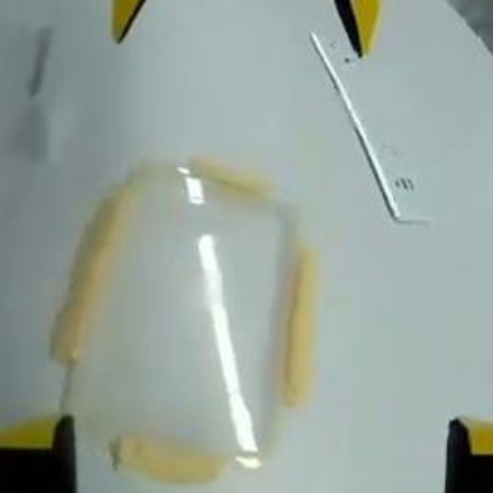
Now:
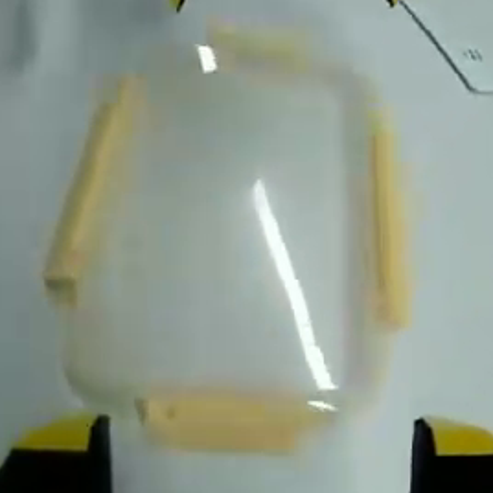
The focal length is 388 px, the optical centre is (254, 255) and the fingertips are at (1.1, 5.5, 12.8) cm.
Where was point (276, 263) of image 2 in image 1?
[220, 350]
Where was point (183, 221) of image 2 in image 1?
[158, 312]
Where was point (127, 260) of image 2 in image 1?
[114, 338]
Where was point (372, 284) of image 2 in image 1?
[281, 375]
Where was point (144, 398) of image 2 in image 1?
[118, 439]
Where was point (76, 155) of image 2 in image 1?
[78, 249]
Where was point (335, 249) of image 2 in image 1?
[262, 345]
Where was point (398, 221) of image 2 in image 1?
[310, 329]
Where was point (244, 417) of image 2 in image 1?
[187, 458]
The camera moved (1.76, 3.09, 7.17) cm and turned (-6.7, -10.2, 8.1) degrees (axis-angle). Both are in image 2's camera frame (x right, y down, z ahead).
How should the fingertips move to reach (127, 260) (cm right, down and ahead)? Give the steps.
In image 1: (114, 338)
Lens distortion: too large to triangulate
Depth by eye: about 16.6 cm
Right of the camera: about -5.6 cm
Down from the camera: about 0.2 cm
Offset = (right, down, depth) - fingertips = (-5.6, 0.2, 16.6) - (1.1, 5.5, 12.8) = (-6.7, -5.3, 3.8) cm
If I closed now, would that point be between the fingertips? no
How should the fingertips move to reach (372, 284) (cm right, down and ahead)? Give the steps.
In image 1: (281, 375)
Lens distortion: too large to triangulate
Depth by eye: about 17.8 cm
Right of the camera: about 5.6 cm
Down from the camera: about 1.4 cm
Offset = (right, down, depth) - fingertips = (5.6, 1.4, 17.8) - (1.1, 5.5, 12.8) = (4.5, -4.1, 5.0) cm
If I closed now, would that point be between the fingertips? no
